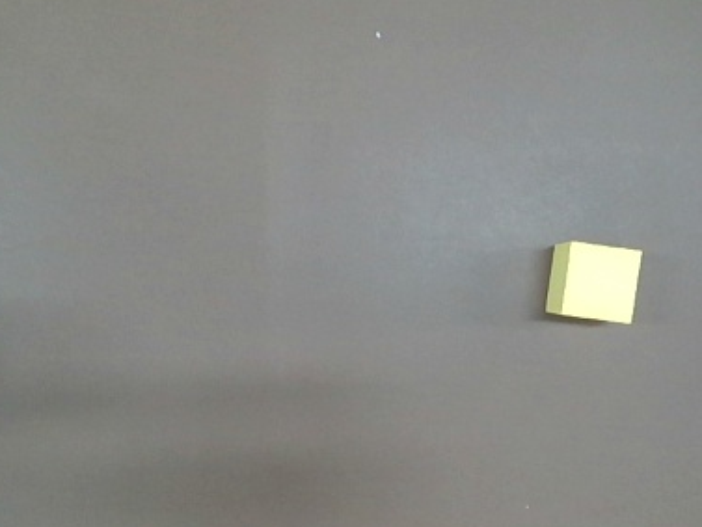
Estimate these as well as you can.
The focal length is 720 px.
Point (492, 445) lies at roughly 648 millimetres from the camera.
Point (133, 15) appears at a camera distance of 664 millimetres.
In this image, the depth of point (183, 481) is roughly 661 millimetres.
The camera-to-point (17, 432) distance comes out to 669 millimetres.
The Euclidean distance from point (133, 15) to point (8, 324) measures 299 millimetres.
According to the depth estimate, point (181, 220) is 662 millimetres from the camera.
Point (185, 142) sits 662 millimetres from the camera.
